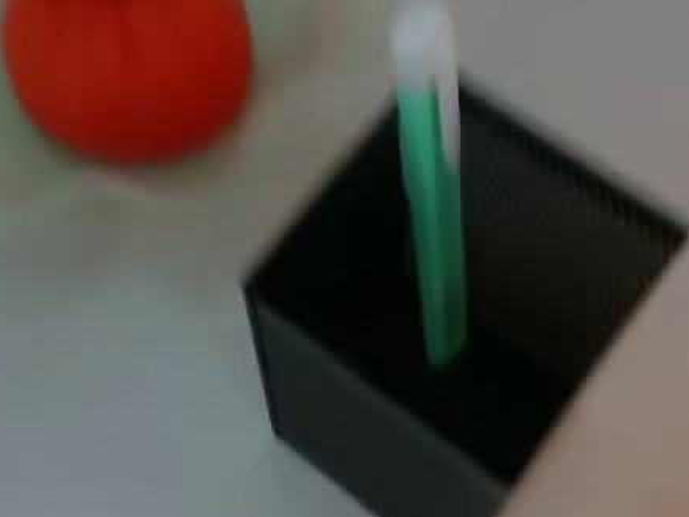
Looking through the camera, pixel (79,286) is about 327 millimetres away.
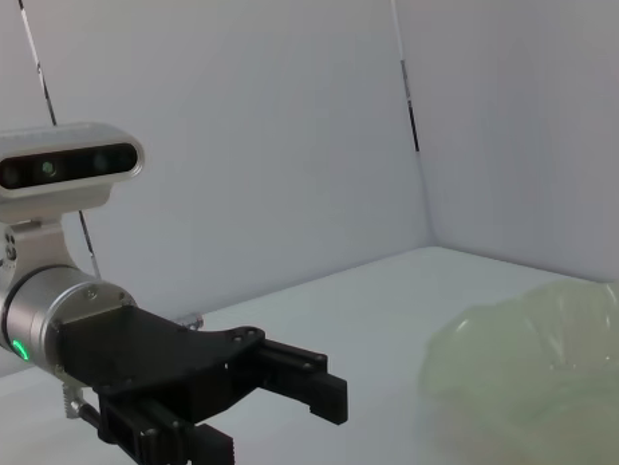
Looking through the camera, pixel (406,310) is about 788 millimetres away.
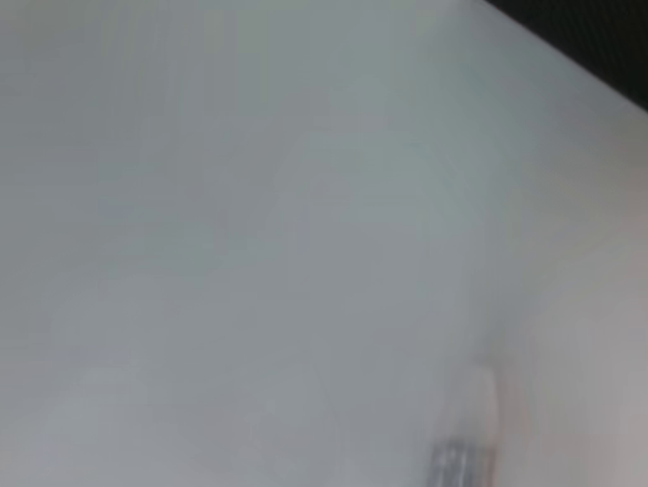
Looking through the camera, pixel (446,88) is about 247 millimetres away.
